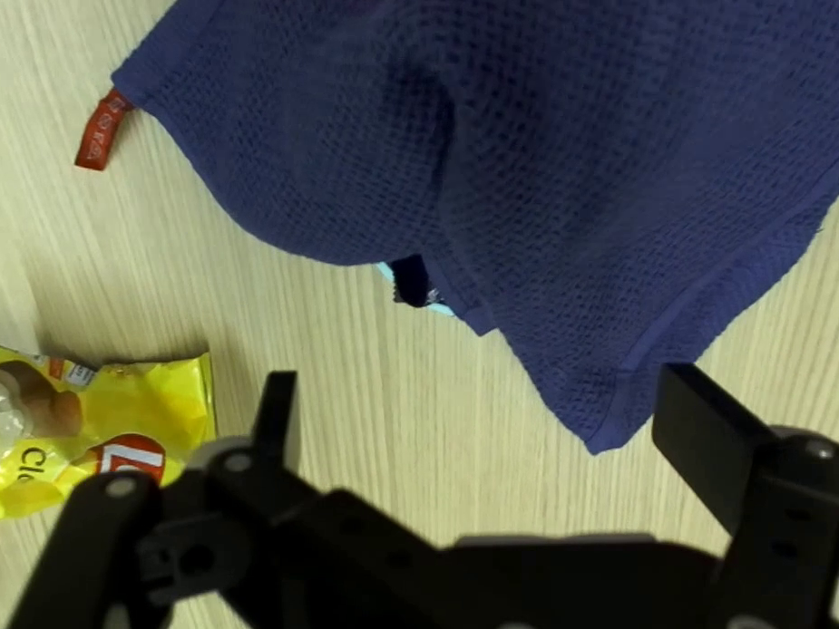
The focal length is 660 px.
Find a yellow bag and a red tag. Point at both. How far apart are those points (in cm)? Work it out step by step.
Yellow bag: at (54, 420), depth ≈ 30.9 cm
Red tag: at (103, 123), depth ≈ 29.0 cm
Offset across the image ≈ 13.5 cm
Depth offset = 30.9 − 29.0 = 1.9 cm
Straight-line distance = √(offset across the image² + depth offset²) = √(13.5² + 1.9²) = 13.6 cm
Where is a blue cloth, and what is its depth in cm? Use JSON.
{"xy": [595, 148], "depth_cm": 18.2}
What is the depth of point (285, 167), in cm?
23.6
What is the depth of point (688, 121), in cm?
18.6
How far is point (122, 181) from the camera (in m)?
0.31
